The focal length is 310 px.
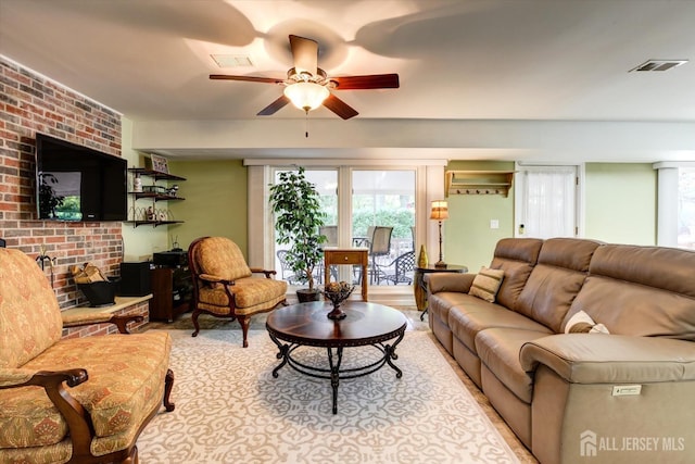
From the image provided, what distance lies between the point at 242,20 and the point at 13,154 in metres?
2.13

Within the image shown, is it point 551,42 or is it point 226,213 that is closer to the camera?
point 551,42

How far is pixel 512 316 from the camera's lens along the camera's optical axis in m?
2.39

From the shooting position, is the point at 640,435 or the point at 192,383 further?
the point at 192,383

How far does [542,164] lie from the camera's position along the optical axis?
179 inches

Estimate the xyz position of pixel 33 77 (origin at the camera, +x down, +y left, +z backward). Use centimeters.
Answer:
(-126, 257, -252)

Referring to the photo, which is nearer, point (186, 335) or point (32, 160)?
point (32, 160)

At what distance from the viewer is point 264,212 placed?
443 cm

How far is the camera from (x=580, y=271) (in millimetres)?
2238

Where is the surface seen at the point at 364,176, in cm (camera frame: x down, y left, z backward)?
(-83, -25, -459)

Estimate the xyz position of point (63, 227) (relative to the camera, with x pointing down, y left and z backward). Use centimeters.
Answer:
(-4, 258, -280)

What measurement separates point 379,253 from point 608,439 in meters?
3.42

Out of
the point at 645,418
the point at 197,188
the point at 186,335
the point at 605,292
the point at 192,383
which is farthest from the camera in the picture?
the point at 197,188

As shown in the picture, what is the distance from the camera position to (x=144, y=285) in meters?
3.30

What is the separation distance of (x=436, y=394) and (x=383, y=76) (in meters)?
2.13

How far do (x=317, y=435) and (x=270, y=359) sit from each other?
42.7 inches

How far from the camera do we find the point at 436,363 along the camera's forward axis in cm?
256

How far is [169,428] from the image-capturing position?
5.80 ft

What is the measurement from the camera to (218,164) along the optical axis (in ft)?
14.6

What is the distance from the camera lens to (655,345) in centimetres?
135

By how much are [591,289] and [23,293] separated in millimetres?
3289

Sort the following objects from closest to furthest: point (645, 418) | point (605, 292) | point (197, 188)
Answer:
point (645, 418)
point (605, 292)
point (197, 188)

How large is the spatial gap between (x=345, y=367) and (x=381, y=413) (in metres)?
0.61
